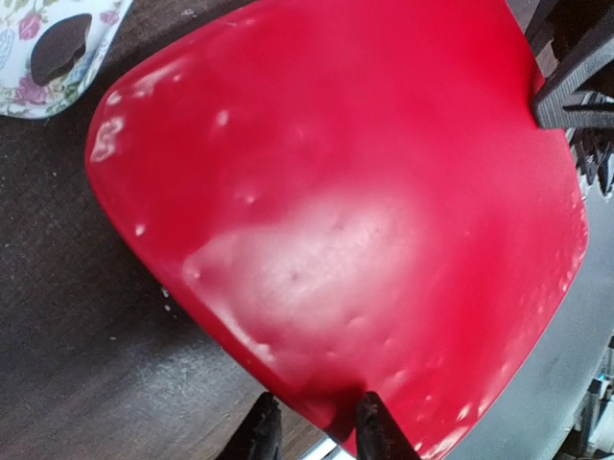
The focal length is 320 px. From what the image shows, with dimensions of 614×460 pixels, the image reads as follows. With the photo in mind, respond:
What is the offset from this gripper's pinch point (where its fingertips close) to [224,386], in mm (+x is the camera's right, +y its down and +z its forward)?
(-45, 17, 46)

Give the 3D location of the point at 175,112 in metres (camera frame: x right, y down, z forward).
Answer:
(-0.032, -0.029, 0.065)

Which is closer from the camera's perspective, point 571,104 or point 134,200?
point 134,200

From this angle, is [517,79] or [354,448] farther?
[517,79]

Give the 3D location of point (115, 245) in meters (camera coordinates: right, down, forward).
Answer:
(-0.081, 0.003, 0.114)

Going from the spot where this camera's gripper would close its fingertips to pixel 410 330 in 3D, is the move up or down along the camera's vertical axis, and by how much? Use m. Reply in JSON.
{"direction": "up", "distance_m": 0.025}

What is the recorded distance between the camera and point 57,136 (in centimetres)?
9.8

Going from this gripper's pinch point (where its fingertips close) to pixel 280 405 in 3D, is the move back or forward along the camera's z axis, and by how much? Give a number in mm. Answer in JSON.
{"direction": "forward", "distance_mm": 60}

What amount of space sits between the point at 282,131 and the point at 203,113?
1.9cm

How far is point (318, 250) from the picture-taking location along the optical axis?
0.082 meters

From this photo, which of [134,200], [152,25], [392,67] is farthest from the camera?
[152,25]

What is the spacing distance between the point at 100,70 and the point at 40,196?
5.8 centimetres

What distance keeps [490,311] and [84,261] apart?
0.164 m

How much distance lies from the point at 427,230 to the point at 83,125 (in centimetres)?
13.6

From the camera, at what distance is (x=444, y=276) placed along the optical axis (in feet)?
0.328

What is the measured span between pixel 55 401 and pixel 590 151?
0.508m

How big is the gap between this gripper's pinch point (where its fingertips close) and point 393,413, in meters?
0.027

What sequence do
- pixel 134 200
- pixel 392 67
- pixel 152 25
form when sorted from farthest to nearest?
pixel 152 25
pixel 392 67
pixel 134 200

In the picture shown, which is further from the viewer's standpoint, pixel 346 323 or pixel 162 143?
pixel 346 323

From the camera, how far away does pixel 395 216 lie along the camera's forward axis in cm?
9.0

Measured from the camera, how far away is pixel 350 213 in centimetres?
8.4

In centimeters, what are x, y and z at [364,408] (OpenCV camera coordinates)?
(1.3, 4.7, 8.1)

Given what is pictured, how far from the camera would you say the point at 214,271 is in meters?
0.072

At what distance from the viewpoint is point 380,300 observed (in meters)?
0.090

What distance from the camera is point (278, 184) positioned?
7.6 cm

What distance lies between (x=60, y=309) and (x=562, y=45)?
292mm

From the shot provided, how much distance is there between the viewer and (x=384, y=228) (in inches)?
3.50
